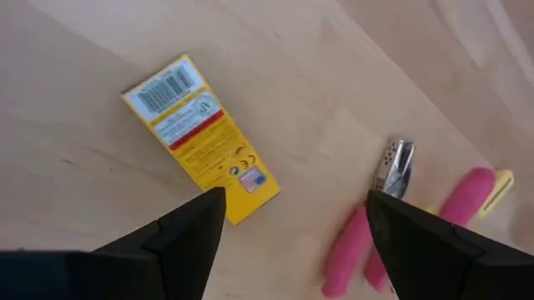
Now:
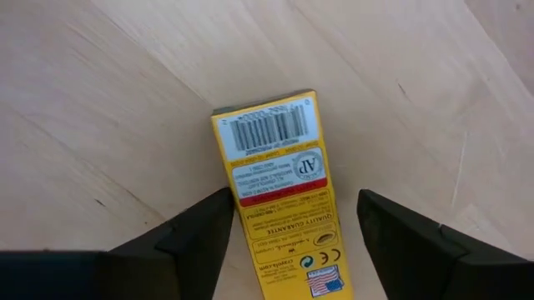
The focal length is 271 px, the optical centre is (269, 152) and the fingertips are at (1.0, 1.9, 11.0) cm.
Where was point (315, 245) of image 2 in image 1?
[235, 157]
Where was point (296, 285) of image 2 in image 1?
[234, 189]
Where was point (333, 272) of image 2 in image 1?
[255, 171]
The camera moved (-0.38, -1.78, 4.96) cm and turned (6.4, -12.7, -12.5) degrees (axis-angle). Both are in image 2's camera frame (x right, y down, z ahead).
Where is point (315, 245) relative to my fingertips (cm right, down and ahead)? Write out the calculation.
Match in image 1: (235, 157)
Lens distortion: small
Corrected for the turn = (235, 157) rotated by (-6.4, 12.7, 12.5) degrees = (291, 186)
Disparity in y = 186 - 245 = -59 px
Pixels from centre = 186 - 152 = 34 px
Depth = (focal length * move down - pixels from centre * move ahead) / disparity = (271 * (-1.78) - 34 * 4.96) / (-59) = (-482.38 - 168.64) / (-59) = -651.02 / (-59) = 11.0 cm
Right of the camera = (x - centre x) * depth / focal length = (315 - 269) * 11.0 / 271 = 1.9 cm
Down from the camera = (y - centre y) * depth / focal length = (245 - 152) * 11.0 / 271 = 3.8 cm
From the fingertips = (right, down, depth) - fingertips = (1.9, 3.8, 11.0) - (1.0, 1.9, 11.0) = (0.9, 1.9, 0.0) cm
Between the fingers? maybe
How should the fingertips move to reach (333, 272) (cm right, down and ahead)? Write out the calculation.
Match in image 1: (255, 171)
Lens distortion: small
Corrected for the turn = (255, 171) rotated by (-6.4, 12.7, 12.5) degrees = (308, 205)
Disparity in y = 205 - 272 = -67 px
Pixels from centre = 205 - 152 = 53 px
Depth = (focal length * move down - pixels from centre * move ahead) / disparity = (271 * (-1.78) - 53 * 4.96) / (-67) = (-482.38 - 262.88) / (-67) = -745.26 / (-67) = 11.1 cm
Right of the camera = (x - centre x) * depth / focal length = (333 - 269) * 11.1 / 271 = 2.6 cm
Down from the camera = (y - centre y) * depth / focal length = (272 - 152) * 11.1 / 271 = 4.9 cm
From the fingertips = (right, down, depth) - fingertips = (2.6, 4.9, 11.1) - (1.0, 1.9, 11.0) = (1.6, 3.0, 0.1) cm
Between the fingers? no
